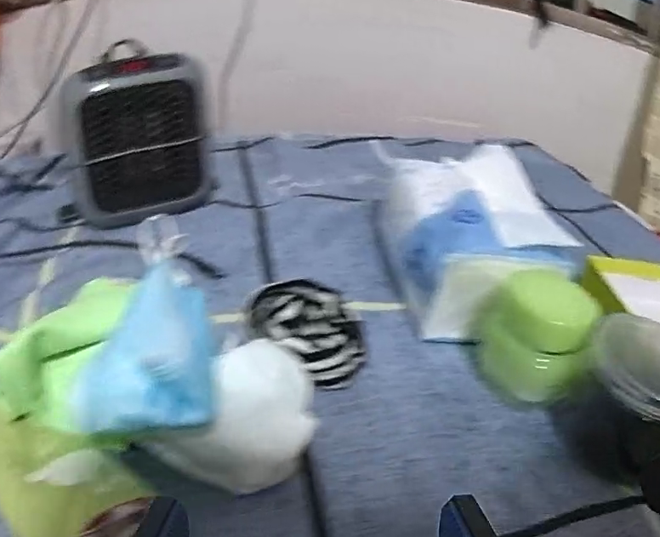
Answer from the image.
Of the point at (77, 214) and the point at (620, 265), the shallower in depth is the point at (620, 265).
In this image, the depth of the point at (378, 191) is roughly 47.3 cm.
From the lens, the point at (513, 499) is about 20.5 cm away.
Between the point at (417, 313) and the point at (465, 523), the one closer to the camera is the point at (465, 523).
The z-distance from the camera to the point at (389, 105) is 71.6 cm.
